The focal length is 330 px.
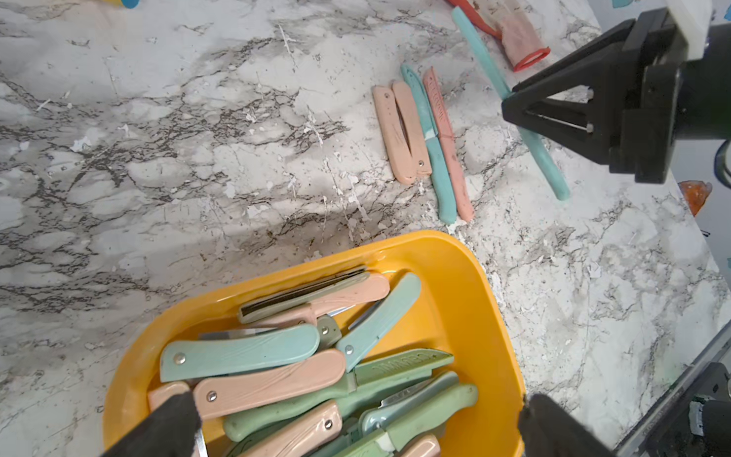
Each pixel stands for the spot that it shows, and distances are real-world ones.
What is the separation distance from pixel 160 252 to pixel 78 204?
0.058 metres

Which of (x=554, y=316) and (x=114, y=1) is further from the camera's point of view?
(x=554, y=316)

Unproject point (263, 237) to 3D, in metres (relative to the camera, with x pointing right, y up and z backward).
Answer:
(-0.082, -0.006, -0.262)

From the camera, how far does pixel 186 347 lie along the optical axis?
0.194 metres

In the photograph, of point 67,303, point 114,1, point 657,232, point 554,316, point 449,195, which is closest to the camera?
point 67,303

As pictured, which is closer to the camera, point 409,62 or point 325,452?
point 325,452

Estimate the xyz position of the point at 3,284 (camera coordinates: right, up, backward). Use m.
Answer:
(-0.216, -0.031, -0.190)

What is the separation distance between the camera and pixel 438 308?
0.301m

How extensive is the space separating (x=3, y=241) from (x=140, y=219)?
7.2 centimetres

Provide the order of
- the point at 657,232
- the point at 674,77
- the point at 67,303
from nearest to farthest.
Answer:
1. the point at 674,77
2. the point at 67,303
3. the point at 657,232

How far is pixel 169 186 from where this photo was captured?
9.48 inches

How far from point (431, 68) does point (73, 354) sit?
15.70 inches

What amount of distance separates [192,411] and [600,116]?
0.777ft

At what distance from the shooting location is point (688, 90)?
0.170 m

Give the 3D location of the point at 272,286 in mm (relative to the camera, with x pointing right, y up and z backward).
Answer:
(-59, -34, -208)

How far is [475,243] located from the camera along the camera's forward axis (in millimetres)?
351

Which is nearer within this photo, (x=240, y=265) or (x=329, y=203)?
(x=240, y=265)

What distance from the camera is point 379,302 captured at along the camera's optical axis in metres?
0.273

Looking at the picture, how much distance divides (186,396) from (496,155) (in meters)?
0.390

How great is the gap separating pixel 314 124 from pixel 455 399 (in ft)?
0.811

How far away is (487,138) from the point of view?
0.400 meters

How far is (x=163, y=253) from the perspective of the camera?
23.0cm

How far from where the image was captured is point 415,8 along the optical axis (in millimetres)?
406
